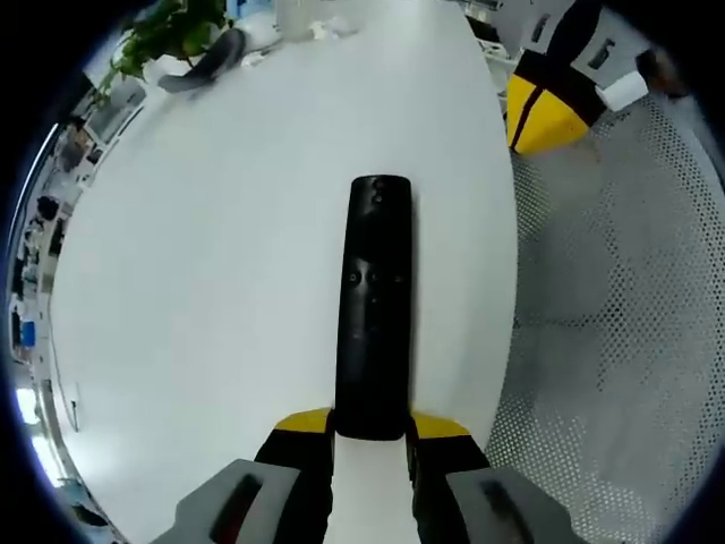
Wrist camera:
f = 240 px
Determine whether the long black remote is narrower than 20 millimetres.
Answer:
Nope.
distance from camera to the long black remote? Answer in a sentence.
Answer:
Measured from the camera, the long black remote is 108 millimetres away.
